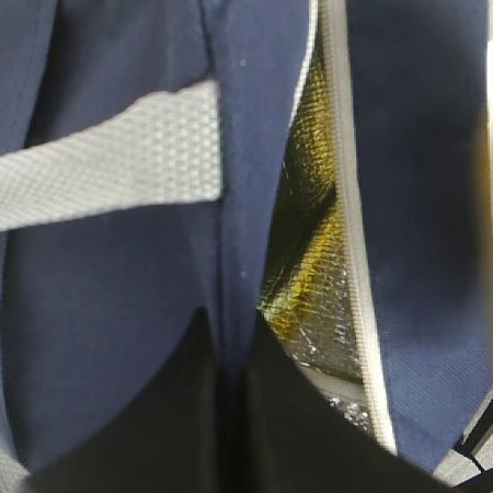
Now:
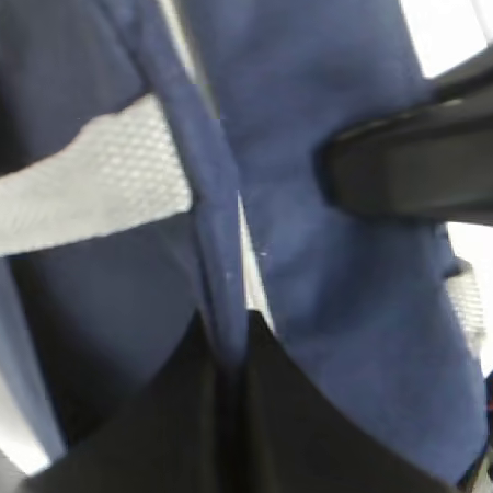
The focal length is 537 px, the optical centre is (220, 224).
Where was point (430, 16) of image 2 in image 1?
out of view
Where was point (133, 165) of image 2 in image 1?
moved
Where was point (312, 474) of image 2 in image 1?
on the gripper
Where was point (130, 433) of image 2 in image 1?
on the gripper
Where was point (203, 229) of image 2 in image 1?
moved
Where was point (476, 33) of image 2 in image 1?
out of view
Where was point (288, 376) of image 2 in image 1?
on the gripper
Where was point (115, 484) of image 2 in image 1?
on the gripper
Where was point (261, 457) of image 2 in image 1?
on the gripper
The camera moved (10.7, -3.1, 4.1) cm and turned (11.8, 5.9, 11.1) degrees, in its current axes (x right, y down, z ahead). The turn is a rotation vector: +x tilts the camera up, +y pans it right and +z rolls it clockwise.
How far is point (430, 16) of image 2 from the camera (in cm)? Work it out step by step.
In image 1: out of view, so can't triangulate
Depth by eye ≈ 58.0 cm
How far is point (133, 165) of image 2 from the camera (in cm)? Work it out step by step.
In image 1: it moved, so can't triangulate
Depth by eye ≈ 9.9 cm
